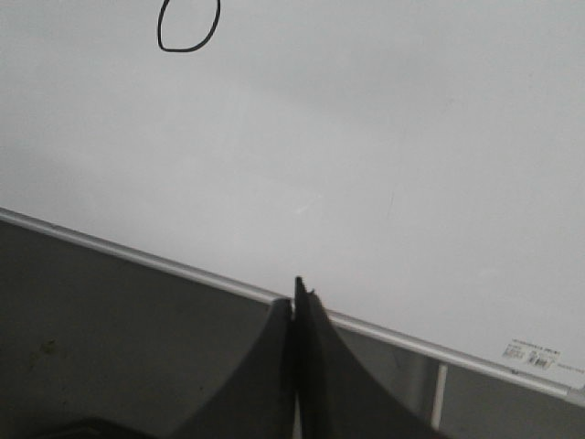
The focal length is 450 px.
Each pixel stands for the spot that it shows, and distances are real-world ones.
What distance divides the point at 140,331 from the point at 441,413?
75.1 centimetres

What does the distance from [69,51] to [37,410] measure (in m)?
1.000

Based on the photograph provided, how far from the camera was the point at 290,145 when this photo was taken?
400 mm

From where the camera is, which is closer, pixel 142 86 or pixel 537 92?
pixel 537 92

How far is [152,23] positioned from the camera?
0.374 metres

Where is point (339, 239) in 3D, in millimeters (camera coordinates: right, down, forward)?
(49, 29, 438)

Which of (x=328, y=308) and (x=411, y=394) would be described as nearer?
(x=328, y=308)

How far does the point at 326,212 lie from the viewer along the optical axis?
1.399ft

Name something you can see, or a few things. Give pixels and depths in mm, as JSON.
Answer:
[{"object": "small printed label", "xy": [535, 355], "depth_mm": 453}]

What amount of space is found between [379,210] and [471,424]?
2.795ft

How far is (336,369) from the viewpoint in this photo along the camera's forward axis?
7.9 cm

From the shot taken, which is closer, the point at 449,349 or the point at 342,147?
the point at 342,147

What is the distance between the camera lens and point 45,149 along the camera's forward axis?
1.544 ft

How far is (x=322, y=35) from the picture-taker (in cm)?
34.5

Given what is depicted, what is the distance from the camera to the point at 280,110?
385 millimetres

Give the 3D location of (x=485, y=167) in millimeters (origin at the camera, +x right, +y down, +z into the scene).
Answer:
(159, -33, 366)

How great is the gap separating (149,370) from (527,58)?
1.084 m

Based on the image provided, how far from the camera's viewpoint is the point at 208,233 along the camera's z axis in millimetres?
476
